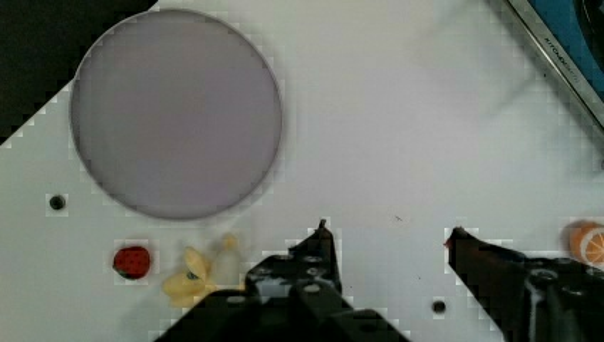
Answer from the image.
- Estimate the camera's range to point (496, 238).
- 53.2 cm
